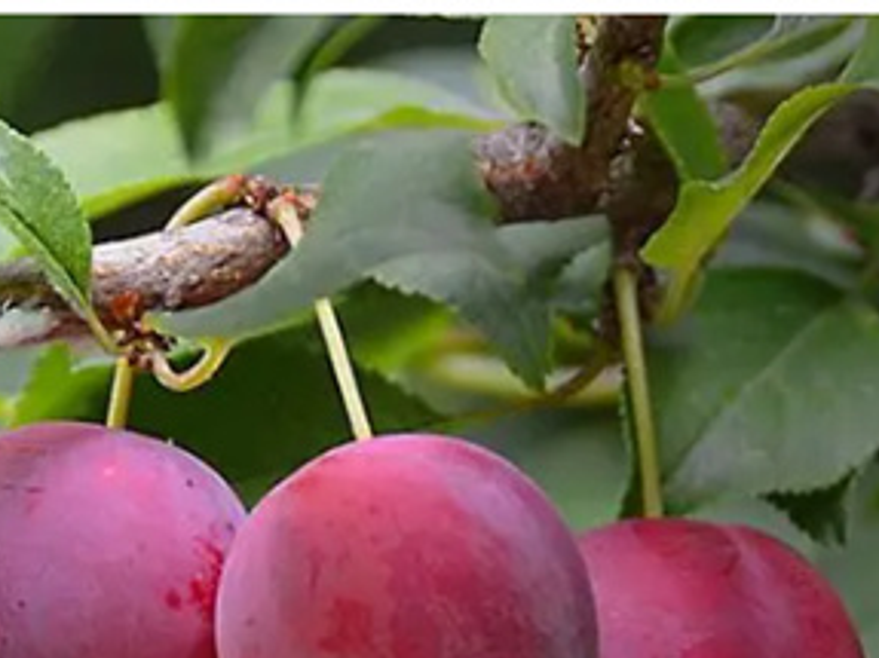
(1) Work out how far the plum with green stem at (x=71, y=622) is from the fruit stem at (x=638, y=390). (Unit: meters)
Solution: 0.080 m.
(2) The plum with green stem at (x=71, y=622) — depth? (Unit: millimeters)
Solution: 380 mm.
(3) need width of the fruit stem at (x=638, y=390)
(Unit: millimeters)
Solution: 2 mm.
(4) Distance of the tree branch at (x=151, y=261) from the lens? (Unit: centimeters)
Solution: 39.9 cm.
